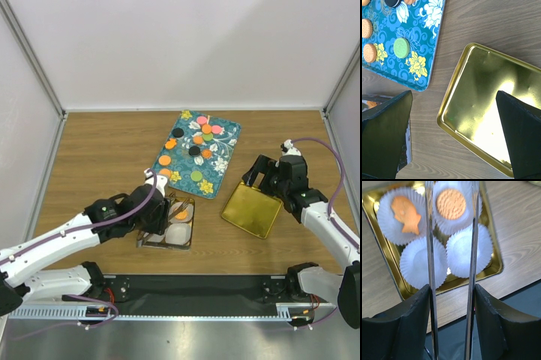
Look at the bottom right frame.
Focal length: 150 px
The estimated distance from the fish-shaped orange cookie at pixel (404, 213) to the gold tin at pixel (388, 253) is 66 millimeters.
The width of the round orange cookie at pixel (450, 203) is 48 millimeters.
